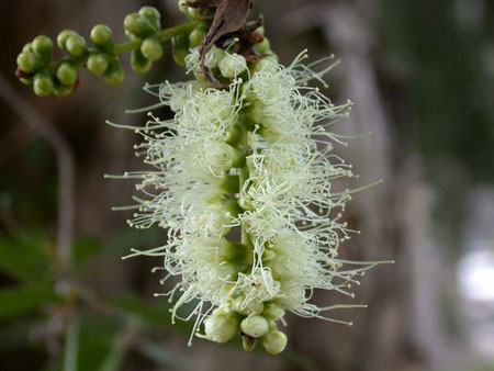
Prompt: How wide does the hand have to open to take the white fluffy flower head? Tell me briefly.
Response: The white fluffy flower head is roughly 3.7 centimetres across.

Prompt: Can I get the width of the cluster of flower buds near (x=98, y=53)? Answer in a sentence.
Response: The span of the cluster of flower buds near (x=98, y=53) from edge to edge is 0.9 centimetres.

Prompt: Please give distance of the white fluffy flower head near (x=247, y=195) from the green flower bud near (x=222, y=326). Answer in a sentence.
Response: A straight line from the white fluffy flower head near (x=247, y=195) to the green flower bud near (x=222, y=326) would be 2.1 centimetres long.

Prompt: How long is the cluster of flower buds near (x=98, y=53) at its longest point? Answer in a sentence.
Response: The real-world length of the cluster of flower buds near (x=98, y=53) comes to approximately 2.9 centimetres.

